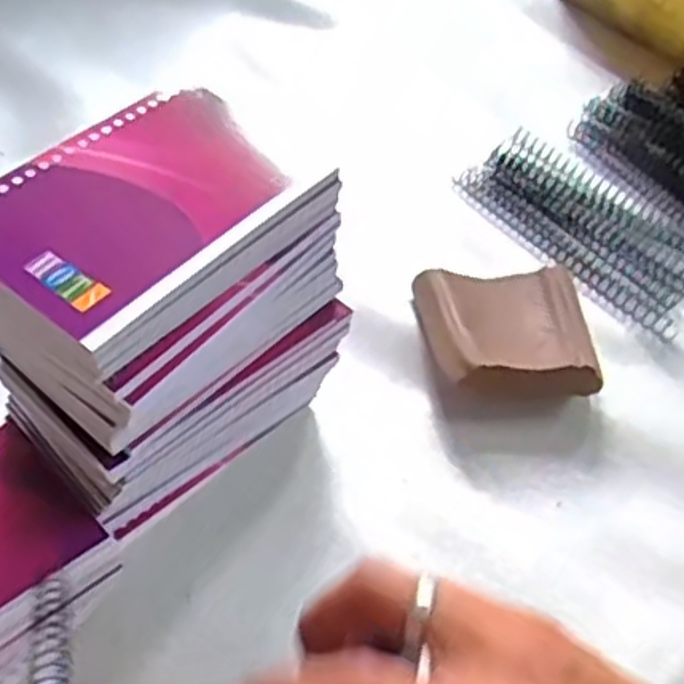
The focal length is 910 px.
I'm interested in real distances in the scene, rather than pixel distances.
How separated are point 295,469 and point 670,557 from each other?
7.02 inches

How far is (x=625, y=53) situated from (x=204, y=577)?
53.1 cm

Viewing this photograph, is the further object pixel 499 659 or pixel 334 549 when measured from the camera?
pixel 334 549

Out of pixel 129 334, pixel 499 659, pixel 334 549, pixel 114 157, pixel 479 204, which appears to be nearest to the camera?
pixel 499 659

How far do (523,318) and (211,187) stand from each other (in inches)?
8.23

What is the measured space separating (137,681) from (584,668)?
188 millimetres

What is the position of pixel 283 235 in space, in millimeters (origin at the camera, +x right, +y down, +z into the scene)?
(-23, -41, 354)

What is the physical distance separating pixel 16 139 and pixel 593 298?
381mm

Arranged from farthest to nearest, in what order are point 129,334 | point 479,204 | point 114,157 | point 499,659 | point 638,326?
point 479,204
point 638,326
point 114,157
point 129,334
point 499,659

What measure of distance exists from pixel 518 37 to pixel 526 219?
24.9 centimetres

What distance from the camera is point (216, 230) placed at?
32.8 cm

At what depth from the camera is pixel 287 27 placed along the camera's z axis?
2.272 feet

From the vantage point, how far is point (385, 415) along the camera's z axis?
1.517ft

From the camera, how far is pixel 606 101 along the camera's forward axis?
63.7 centimetres

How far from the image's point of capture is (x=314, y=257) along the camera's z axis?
1.259ft

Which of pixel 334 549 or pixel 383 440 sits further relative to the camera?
pixel 383 440

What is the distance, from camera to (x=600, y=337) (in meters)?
0.50

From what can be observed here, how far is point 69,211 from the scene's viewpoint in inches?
12.95

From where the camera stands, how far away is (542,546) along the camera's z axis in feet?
1.36

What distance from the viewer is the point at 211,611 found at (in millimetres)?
384

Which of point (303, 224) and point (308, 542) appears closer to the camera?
point (303, 224)

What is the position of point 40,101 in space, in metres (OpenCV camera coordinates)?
(-0.207, -0.165, 0.625)

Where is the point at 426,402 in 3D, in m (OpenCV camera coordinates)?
(0.043, 0.031, 0.465)
